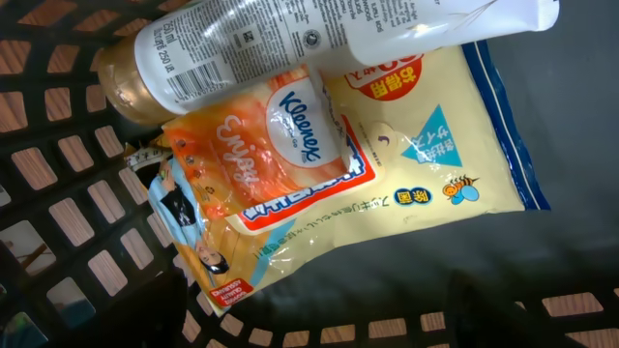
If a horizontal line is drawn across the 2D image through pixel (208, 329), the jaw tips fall above it.
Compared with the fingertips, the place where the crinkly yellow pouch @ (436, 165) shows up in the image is higher.
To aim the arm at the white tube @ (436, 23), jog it 5.6cm to the right and 7.2cm up.
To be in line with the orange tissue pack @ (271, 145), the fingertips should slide 1.6cm to the left.
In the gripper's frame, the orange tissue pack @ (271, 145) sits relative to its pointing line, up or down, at 2.4cm up.
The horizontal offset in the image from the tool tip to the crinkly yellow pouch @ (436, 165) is 6.5cm to the right.
